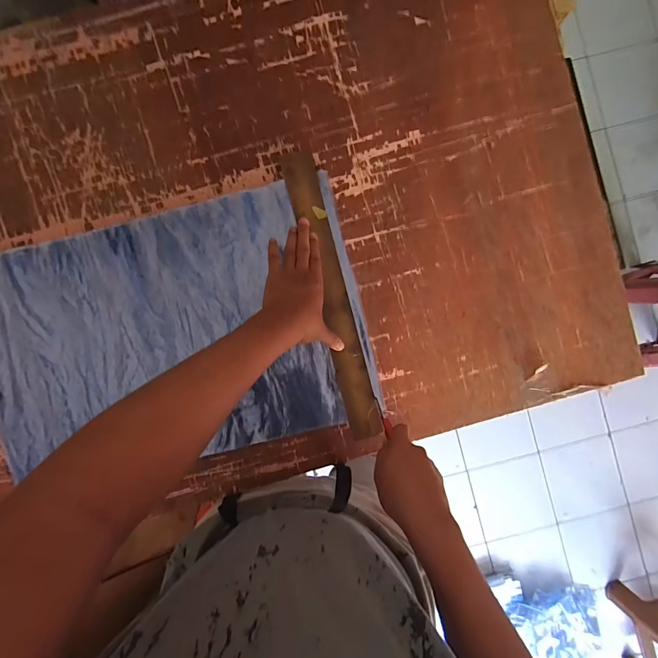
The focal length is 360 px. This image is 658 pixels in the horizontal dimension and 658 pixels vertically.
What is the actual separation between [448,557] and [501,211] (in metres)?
0.486

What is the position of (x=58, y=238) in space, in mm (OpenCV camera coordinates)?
(-422, -141, 559)

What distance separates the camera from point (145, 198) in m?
0.561

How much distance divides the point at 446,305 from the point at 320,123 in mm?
348

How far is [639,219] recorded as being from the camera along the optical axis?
4.852 ft

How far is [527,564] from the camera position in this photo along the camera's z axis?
4.846ft

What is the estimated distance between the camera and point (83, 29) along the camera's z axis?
1.814 ft

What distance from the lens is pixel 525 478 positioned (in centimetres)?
150.0

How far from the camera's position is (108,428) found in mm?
266

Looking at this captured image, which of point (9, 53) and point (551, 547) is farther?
point (551, 547)

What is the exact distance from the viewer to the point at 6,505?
221 mm

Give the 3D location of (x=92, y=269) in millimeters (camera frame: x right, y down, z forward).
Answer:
(-363, -91, 549)

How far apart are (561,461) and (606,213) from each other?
1.299 m

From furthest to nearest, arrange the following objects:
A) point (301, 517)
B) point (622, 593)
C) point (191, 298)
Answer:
point (622, 593) > point (191, 298) > point (301, 517)

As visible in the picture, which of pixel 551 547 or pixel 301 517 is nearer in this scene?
pixel 301 517

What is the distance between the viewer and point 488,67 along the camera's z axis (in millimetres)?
559

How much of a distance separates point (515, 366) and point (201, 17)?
738 millimetres

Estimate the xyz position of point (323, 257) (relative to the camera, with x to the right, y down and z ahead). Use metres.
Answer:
(-0.008, -0.109, 0.541)

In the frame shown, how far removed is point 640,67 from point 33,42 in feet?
6.788

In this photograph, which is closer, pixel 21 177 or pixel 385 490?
pixel 385 490

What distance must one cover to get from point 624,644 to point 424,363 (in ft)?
6.329

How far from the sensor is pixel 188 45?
1.825ft

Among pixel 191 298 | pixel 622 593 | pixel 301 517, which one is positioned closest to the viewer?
pixel 301 517
